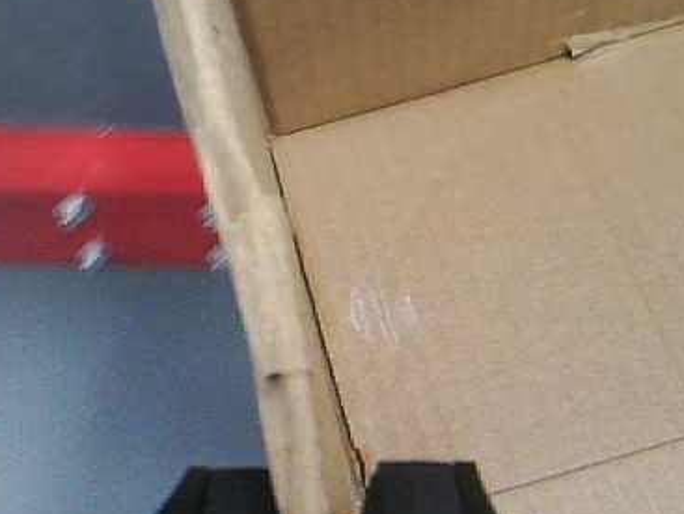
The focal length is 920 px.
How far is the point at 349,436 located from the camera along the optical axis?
27.4 cm

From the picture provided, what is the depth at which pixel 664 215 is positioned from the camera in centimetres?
31.5

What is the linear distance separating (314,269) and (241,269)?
0.658 ft

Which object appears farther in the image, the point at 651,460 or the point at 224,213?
the point at 651,460

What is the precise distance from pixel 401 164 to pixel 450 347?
71 mm

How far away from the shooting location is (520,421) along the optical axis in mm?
284

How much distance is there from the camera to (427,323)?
0.300 m

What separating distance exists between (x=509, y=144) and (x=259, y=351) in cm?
23.8

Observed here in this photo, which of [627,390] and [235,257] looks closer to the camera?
[235,257]

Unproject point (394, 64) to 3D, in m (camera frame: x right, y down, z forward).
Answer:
(0.018, -0.067, 0.321)

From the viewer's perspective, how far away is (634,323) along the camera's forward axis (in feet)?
0.974

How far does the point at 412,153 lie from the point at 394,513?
24.4cm

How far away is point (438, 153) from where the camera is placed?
0.329m

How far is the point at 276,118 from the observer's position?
13.18 inches

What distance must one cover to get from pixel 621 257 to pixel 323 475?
232mm

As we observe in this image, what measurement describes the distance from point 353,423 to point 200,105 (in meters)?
0.171

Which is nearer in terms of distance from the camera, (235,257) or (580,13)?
(235,257)

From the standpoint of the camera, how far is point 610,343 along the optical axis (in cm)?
29.4

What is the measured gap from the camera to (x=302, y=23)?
29.0 cm

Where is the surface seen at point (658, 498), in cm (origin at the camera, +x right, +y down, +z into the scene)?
(9.2, 7.1, 27.2)

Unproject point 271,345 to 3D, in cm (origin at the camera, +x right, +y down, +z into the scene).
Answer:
(-0.8, 1.0, 10.6)
